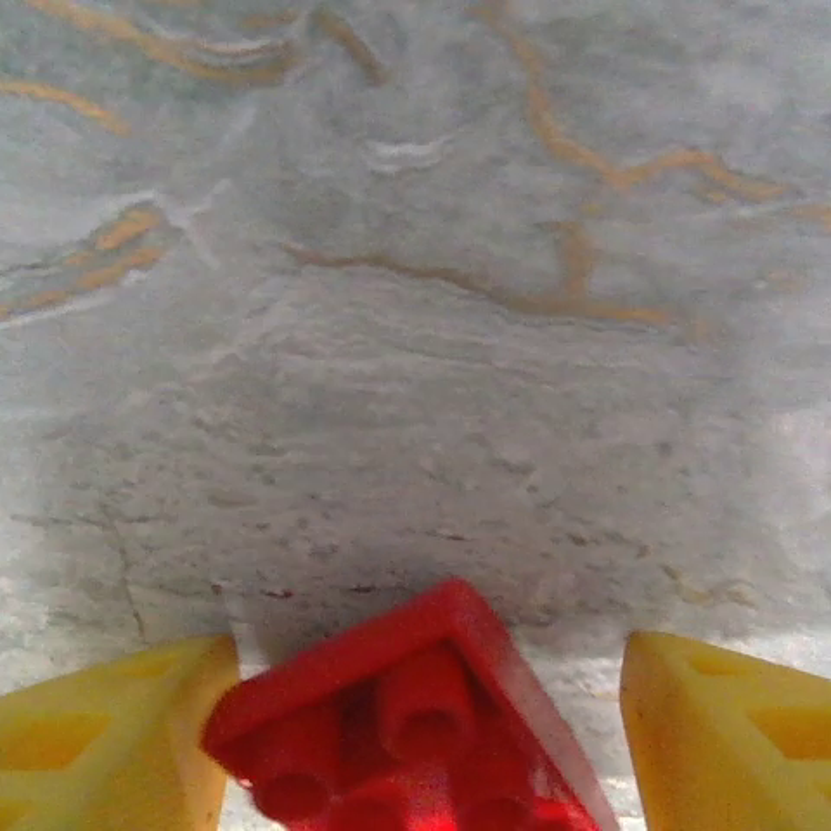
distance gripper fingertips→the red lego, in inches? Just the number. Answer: 0.9
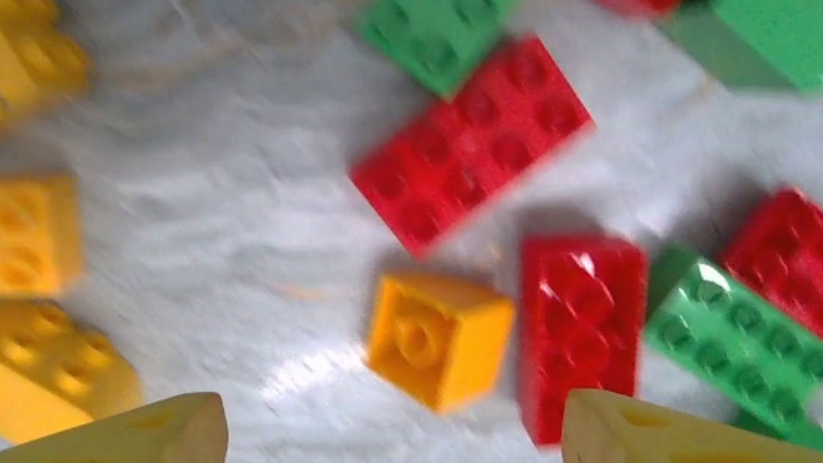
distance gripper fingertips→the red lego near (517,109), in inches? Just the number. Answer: 3.8
